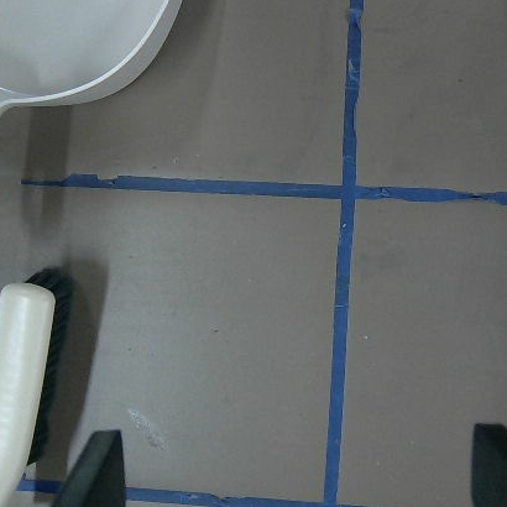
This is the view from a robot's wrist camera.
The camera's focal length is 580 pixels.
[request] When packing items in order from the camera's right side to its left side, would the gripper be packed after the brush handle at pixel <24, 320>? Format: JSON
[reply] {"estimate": "no"}
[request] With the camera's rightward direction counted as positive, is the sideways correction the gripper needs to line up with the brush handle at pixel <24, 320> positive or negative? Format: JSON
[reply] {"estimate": "negative"}
